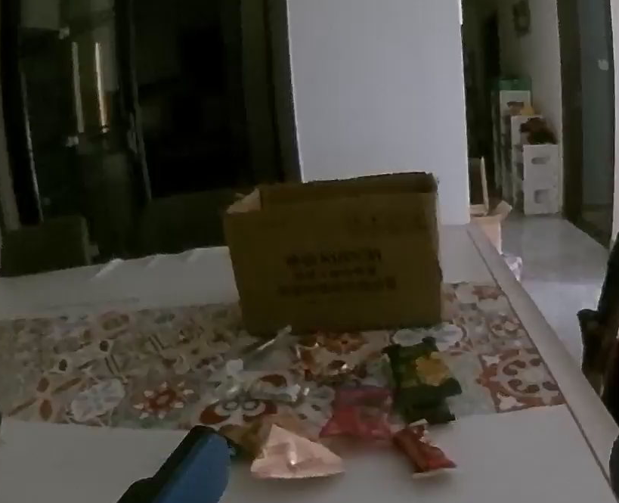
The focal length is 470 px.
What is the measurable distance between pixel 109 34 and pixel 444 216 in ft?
5.300

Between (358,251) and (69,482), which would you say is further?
(358,251)

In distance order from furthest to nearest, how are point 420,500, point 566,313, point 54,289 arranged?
point 566,313, point 54,289, point 420,500

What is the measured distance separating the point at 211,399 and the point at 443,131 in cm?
137.4

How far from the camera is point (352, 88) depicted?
1560 millimetres

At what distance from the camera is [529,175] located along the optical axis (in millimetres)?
3417

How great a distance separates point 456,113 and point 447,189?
0.913 ft

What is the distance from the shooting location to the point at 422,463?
287 millimetres

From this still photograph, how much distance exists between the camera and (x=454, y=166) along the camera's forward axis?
1.592 metres

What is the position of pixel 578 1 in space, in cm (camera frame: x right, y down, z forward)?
(185.0, -193.3, 268.6)

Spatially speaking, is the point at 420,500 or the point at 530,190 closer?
the point at 420,500

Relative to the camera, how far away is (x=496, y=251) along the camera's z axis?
704 mm

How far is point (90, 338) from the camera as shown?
24.86 inches

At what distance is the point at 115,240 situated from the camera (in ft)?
6.611

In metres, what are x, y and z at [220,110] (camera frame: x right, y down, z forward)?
(-0.377, -0.562, 1.810)

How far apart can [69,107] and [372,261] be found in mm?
1942

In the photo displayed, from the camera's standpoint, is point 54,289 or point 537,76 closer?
point 54,289

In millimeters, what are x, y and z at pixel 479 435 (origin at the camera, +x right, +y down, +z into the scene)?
(127, 142, 322)

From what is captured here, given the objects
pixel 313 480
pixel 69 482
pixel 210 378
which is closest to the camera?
pixel 313 480

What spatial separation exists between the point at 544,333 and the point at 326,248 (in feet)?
0.818

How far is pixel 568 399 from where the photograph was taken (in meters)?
0.333

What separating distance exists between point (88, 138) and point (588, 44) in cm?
318.2

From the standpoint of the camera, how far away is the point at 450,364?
425 mm
